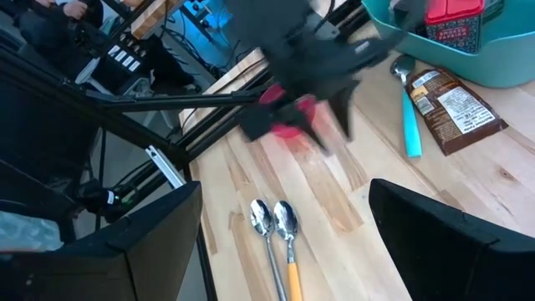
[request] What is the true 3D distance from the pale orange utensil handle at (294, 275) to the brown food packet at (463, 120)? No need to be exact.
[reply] 13 inches
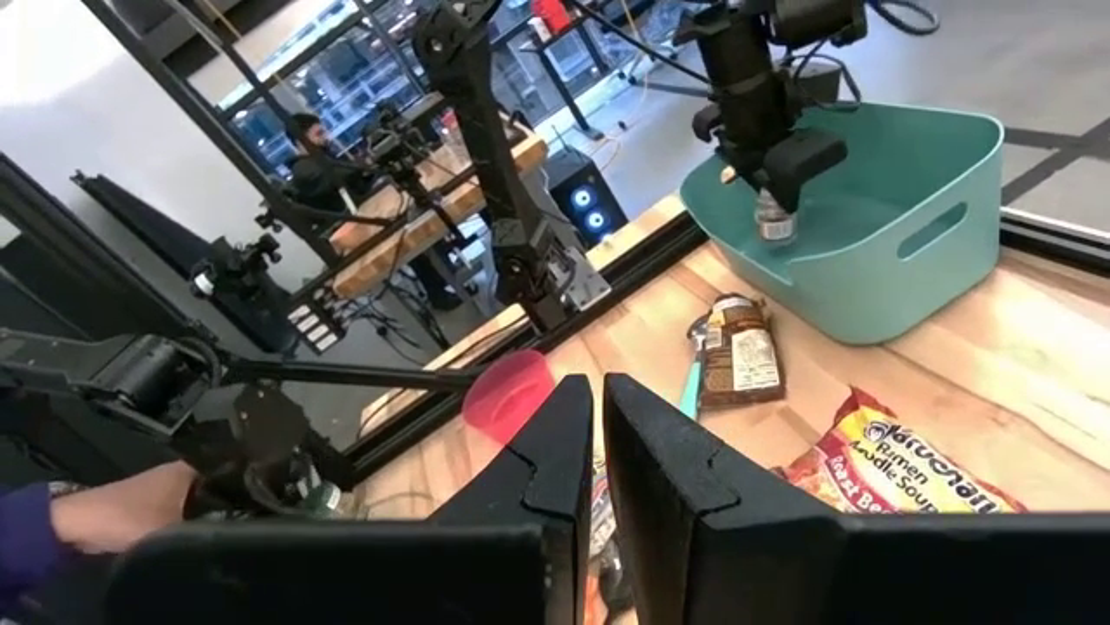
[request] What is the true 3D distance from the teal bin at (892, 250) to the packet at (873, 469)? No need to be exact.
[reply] 7 inches
